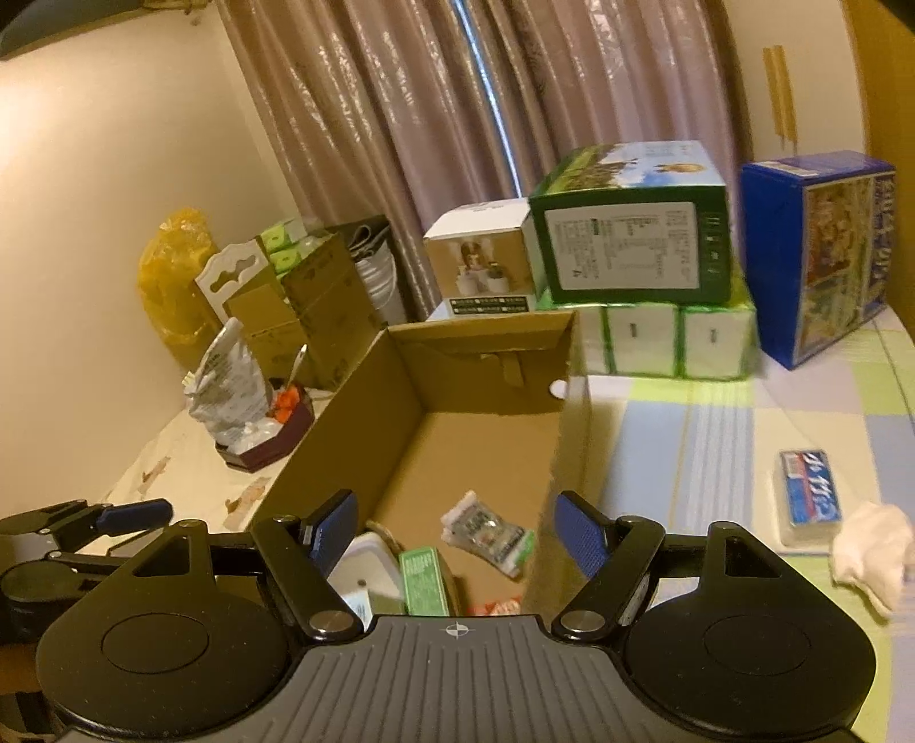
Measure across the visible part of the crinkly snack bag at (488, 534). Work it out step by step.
Real size ≈ 4.1 cm
Endpoints: (474, 556), (501, 516)
Size in the image = √((501 - 474)² + (556 - 516)²) = 48 px
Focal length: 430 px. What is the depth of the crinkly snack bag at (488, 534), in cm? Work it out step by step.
Depth = focal length × real size / size in the image = 430 × 4.1 / 48 = 36.7 cm
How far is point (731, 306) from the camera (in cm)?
36.7
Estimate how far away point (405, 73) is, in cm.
118.6
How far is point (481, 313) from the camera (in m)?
0.557
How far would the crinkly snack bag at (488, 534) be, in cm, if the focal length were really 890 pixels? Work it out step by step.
Depth = focal length × real size / size in the image = 890 × 4.1 / 48 = 76.0 cm
